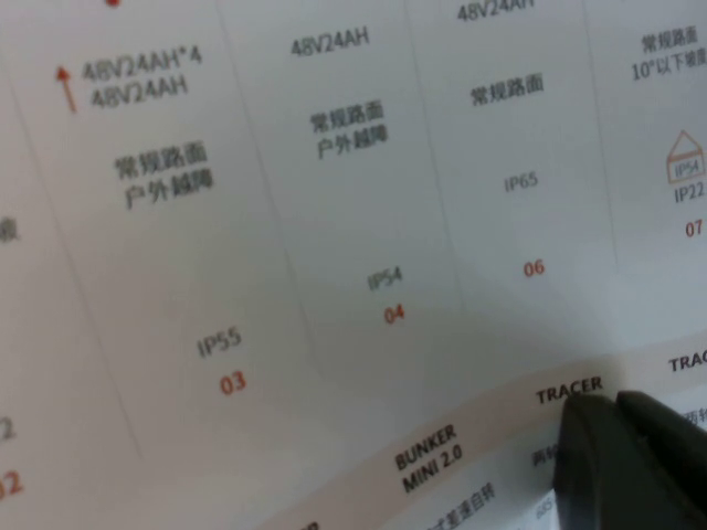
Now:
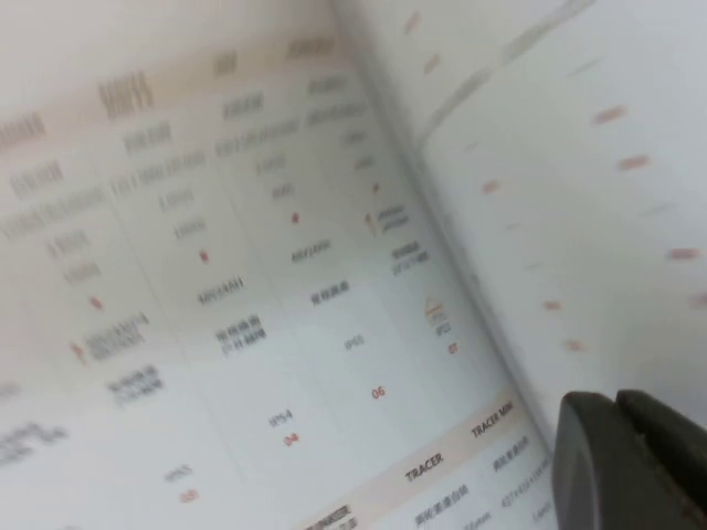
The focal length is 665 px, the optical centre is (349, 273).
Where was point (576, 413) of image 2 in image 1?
on the gripper
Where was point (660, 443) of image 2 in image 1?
on the gripper
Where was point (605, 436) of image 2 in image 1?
on the gripper
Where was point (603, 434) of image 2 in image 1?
on the gripper
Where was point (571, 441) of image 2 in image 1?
on the gripper
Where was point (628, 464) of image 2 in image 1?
on the gripper
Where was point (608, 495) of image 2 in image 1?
on the gripper
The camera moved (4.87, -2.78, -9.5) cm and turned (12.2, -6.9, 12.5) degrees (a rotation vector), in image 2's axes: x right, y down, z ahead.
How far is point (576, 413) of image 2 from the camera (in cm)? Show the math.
In image 1: it moves with the camera, so can't triangulate
Depth by eye ~ 10.5 cm
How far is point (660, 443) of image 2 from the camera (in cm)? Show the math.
In image 1: it moves with the camera, so can't triangulate
Depth by eye ~ 9.2 cm
